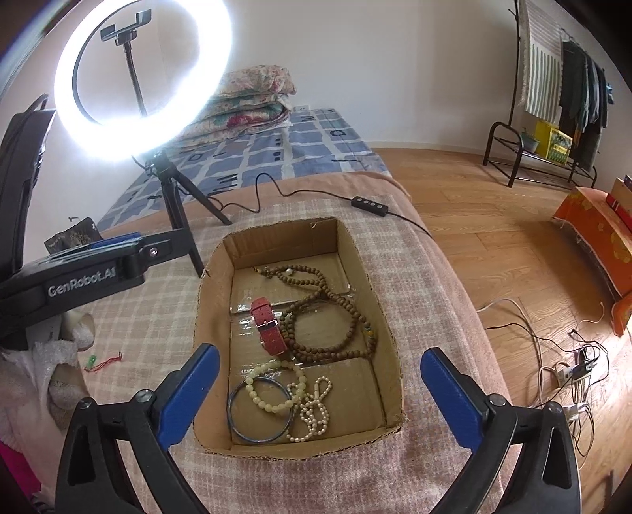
the open cardboard box at (x=213, y=316) camera distance: 252 mm
the black tripod at (x=173, y=197) z distance from camera: 302 mm
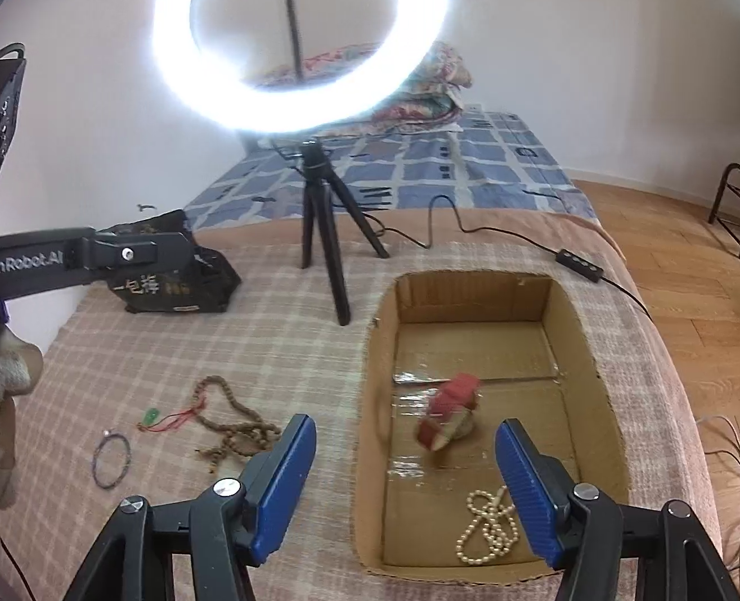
the black tripod at (x=325, y=243) camera distance: 372 mm
the spot at (x=593, y=275) z distance from camera: 377 mm
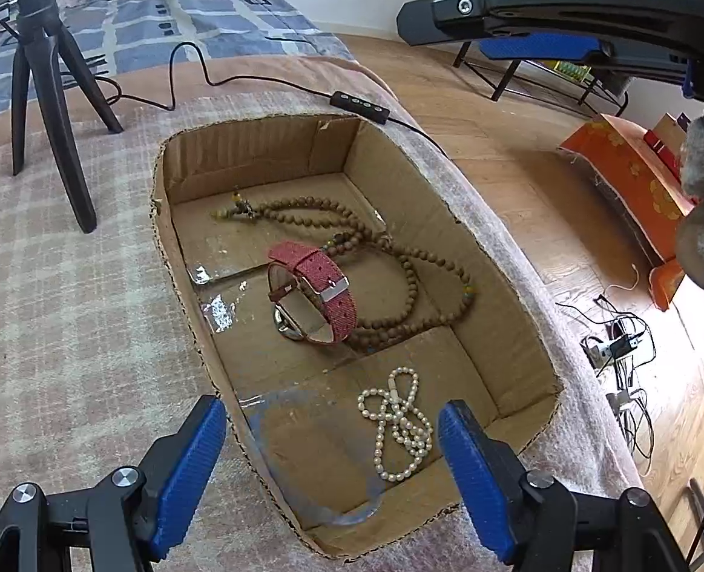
the red-strap watch at (x=313, y=292) camera distance: 185 mm
the open cardboard box at (x=503, y=301) z distance from camera: 223 mm
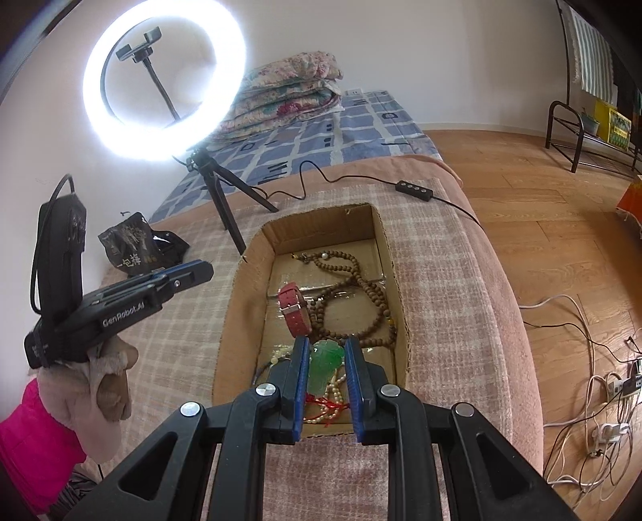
the green jade pendant at (x=327, y=361) camera distance: 130 mm
the cardboard box at (x=225, y=345) z distance from camera: 233 mm
